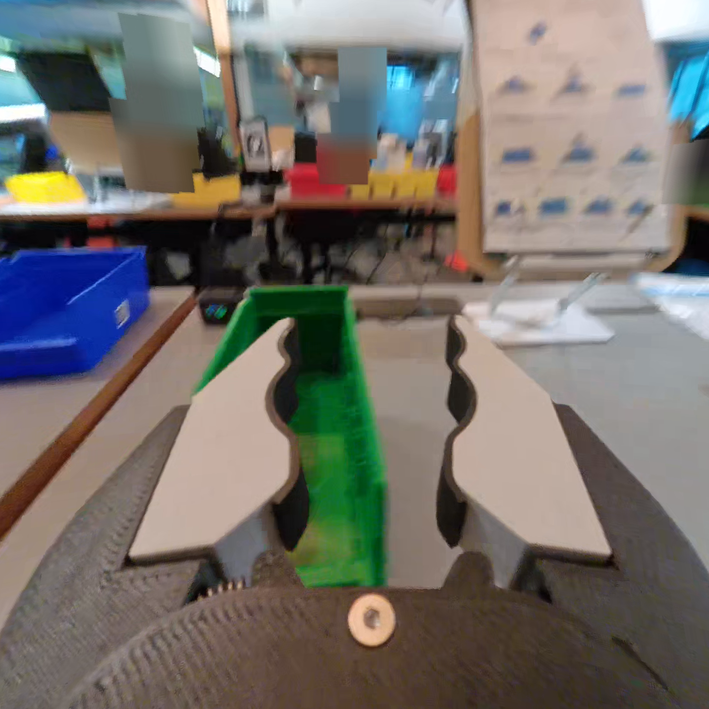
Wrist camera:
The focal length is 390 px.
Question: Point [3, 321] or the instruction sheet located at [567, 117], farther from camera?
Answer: point [3, 321]

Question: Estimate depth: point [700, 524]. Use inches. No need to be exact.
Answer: around 13 inches

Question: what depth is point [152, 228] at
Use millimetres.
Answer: around 1954 millimetres

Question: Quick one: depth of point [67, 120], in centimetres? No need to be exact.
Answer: around 165 centimetres

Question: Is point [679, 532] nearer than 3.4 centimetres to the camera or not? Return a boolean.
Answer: false

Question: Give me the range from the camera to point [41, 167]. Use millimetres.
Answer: around 2529 millimetres

